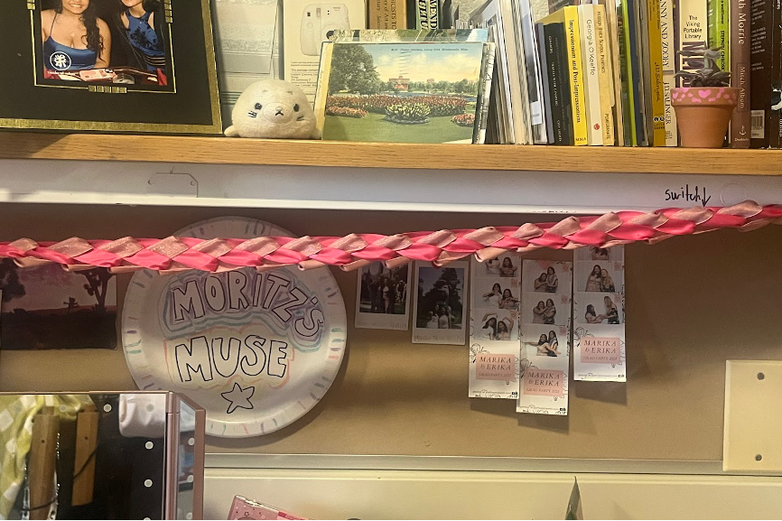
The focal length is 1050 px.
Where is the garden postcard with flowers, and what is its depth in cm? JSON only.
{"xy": [401, 89], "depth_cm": 93.5}
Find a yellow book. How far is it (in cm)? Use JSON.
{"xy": [655, 55], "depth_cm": 96.5}
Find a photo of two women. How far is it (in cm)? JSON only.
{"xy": [99, 3], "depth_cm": 90.5}
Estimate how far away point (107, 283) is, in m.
1.042
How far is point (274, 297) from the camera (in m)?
1.057
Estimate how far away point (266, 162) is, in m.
0.881
